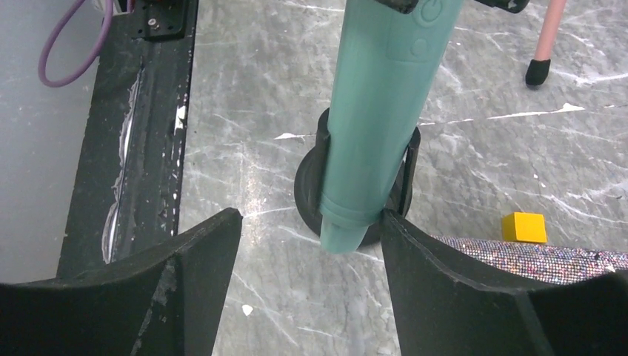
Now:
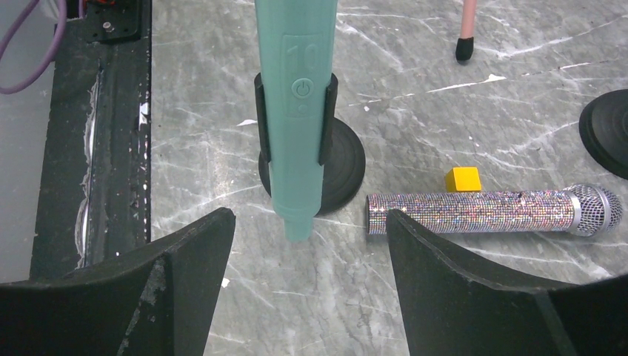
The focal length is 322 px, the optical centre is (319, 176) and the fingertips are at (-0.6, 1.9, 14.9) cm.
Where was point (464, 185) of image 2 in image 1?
[526, 234]
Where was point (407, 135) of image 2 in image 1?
[461, 166]
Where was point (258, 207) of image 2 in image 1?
[289, 231]
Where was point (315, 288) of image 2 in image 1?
[344, 329]
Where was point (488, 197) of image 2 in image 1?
[556, 254]
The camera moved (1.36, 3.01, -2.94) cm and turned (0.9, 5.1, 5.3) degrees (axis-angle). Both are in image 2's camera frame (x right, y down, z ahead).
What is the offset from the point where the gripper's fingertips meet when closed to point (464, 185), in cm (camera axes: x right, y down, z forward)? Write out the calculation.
Same point in image 1: (526, 234)
Lens distortion: small
Without the rotation = (526, 234) rotated by (-0.9, -5.1, -5.3) degrees = (492, 219)
Disparity in y = 219 − 185 = 34 px
Pixels from centre = 219 − 176 = 43 px
Depth = (focal length × move down − pixels from centre × move ahead) / disparity = (322 × 3.01 − 43 × (-2.94)) / 34 = (969.22 − (-126.42)) / 34 = 1095.64 / 34 = 32.2 cm
Right of the camera = (x − centre x) × depth / focal length = (464 − 319) × 32.2 / 322 = 14.5 cm
Down from the camera = (y − centre y) × depth / focal length = (185 − 176) × 32.2 / 322 = 0.9 cm
From the fingertips = (right, down, depth) − fingertips = (14.5, 0.9, 32.2) − (-0.6, 1.9, 14.9) = (15.1, -1.0, 17.3) cm
Between the fingers? no
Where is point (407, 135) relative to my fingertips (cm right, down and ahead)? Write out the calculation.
Same point in image 1: (461, 166)
Lens distortion: small
Without the rotation = (461, 166) rotated by (-0.9, -5.1, -5.3) degrees = (427, 160)
Disparity in y = 160 − 135 = 25 px
Pixels from centre = 160 − 176 = -16 px
Depth = (focal length × move down − pixels from centre × move ahead) / disparity = (322 × 3.01 − (-16) × (-2.94)) / 25 = (969.22 − 47.04) / 25 = 922.18 / 25 = 36.9 cm
Right of the camera = (x − centre x) × depth / focal length = (407 − 319) × 36.9 / 322 = 10.1 cm
Down from the camera = (y − centre y) × depth / focal length = (135 − 176) × 36.9 / 322 = -4.7 cm
From the fingertips = (right, down, depth) − fingertips = (10.1, -4.7, 36.9) − (-0.6, 1.9, 14.9) = (10.7, -6.6, 22.0) cm
Between the fingers? no
